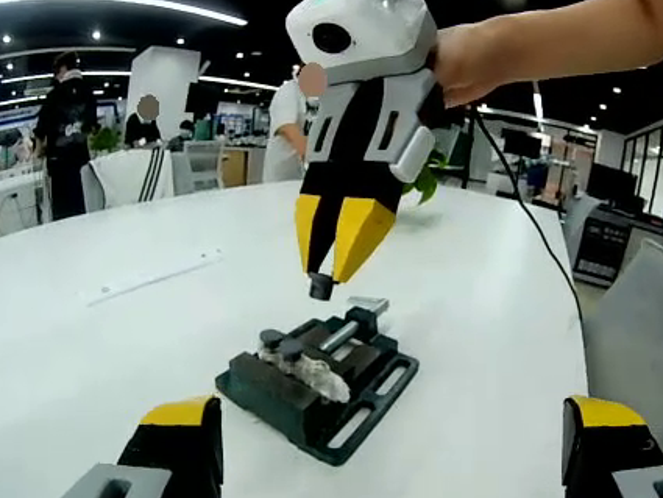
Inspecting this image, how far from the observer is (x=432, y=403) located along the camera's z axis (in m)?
0.269

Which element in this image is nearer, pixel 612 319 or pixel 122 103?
pixel 612 319

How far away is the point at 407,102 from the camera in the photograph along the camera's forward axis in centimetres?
17.6

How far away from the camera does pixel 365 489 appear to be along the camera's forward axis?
0.184 m

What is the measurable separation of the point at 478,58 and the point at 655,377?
0.340m

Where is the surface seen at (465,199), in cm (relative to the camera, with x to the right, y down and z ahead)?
(66.2, -25.6, 153.6)

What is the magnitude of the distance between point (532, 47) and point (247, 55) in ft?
20.218

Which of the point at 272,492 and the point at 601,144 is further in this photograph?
the point at 601,144

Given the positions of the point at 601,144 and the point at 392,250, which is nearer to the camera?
the point at 392,250

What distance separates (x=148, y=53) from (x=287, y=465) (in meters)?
5.786

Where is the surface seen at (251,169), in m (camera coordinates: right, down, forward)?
(-1.124, -1.096, 4.411)

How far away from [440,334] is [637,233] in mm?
2839

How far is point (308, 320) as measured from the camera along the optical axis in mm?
369

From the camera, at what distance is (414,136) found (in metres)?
0.173

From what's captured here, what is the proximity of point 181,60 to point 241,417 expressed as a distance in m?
5.833

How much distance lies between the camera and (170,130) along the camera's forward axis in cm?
463.0

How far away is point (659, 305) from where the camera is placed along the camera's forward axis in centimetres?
23.6

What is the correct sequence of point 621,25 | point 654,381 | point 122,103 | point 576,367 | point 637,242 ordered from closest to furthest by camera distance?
point 621,25
point 654,381
point 576,367
point 637,242
point 122,103

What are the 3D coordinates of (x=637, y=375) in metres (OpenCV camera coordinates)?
(0.315, 0.134, 0.214)

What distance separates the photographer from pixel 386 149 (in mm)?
183

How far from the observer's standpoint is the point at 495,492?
16.8cm

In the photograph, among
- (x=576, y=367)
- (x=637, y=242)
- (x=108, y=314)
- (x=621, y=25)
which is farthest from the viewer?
(x=637, y=242)

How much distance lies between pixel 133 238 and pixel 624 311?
90.7 cm
